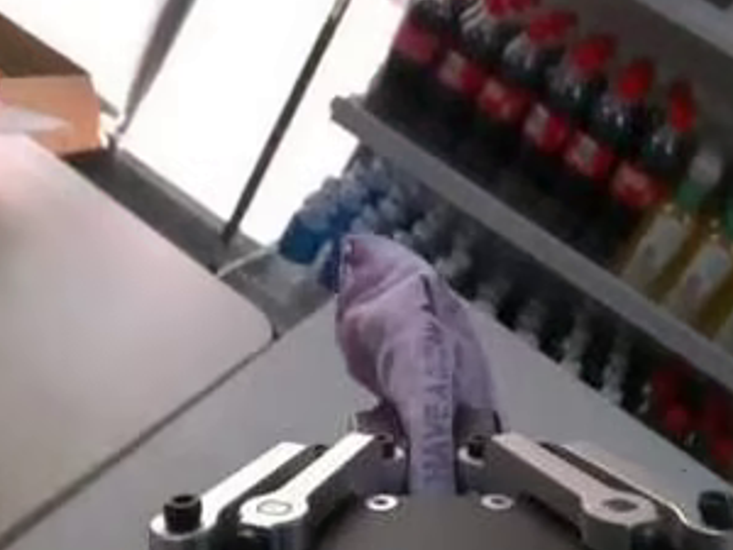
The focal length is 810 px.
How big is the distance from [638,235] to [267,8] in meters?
1.087

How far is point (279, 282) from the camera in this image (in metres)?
1.216

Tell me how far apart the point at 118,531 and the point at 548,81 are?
2.903 ft

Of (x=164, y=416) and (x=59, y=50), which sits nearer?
(x=164, y=416)

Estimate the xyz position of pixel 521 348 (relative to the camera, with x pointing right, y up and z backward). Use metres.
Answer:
(0.116, -0.054, -0.603)

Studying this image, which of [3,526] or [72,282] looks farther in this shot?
[72,282]

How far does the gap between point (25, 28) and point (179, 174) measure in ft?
1.861

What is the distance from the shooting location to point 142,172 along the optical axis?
200.8 centimetres

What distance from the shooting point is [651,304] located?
3.463ft

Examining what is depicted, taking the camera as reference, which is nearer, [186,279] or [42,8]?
[186,279]

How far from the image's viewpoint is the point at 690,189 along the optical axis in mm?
1030

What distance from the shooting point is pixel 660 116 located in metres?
1.045

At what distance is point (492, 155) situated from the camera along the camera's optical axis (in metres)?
1.108

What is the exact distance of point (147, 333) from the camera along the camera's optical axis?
0.425 m

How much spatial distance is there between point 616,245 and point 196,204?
3.875 ft

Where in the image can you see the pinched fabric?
[411,353]

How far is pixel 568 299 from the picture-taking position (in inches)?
52.24

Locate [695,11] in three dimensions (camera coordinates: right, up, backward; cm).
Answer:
(40.4, 32.4, -95.6)
